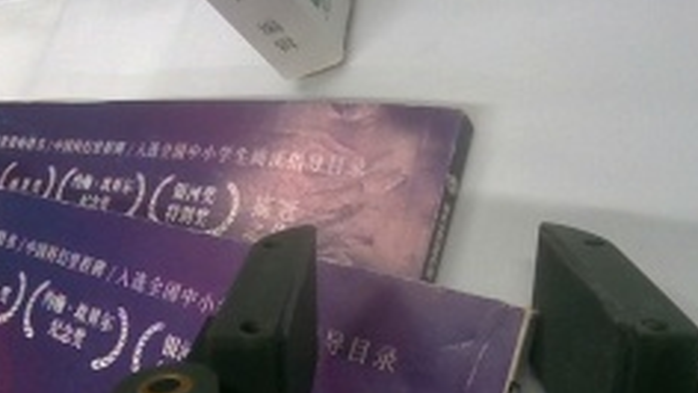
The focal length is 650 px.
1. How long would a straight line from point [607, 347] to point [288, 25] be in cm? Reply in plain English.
Somewhere around 10.2cm.
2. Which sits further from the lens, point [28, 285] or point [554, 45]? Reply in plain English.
Point [28, 285] is deeper.
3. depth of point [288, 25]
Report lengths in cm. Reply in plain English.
14.3cm from the camera.
